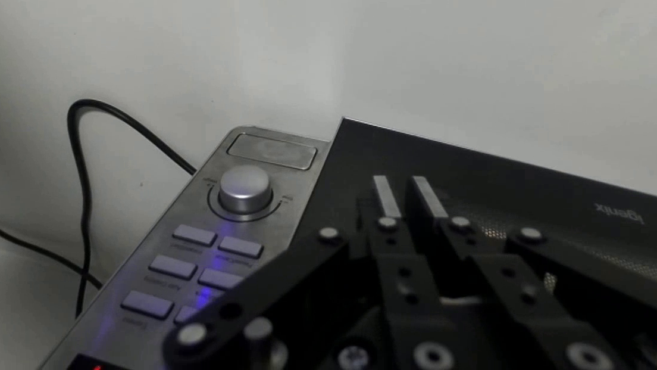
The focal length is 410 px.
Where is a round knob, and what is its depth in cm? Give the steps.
Location: (244, 185)
Endpoints: (218, 190), (272, 190)
Span in pixels = 272 − 218 = 54 px
Real span ≈ 3.1 cm
Depth = focal length × real span ÷ span in pixels = 410 × 3.1 ÷ 54 = 23.5 cm
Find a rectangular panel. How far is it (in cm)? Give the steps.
Location: (271, 150)
Endpoints: (233, 142), (313, 159)
Span in pixels = √((313 − 233)² + (159 − 142)²) = 82 px
Real span ≈ 6.0 cm
Depth = focal length × real span ÷ span in pixels = 410 × 6.0 ÷ 82 = 30.0 cm
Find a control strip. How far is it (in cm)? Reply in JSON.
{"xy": [295, 198], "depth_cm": 25.1}
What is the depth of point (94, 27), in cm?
31.4
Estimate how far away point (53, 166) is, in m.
0.43
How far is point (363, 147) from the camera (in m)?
0.28
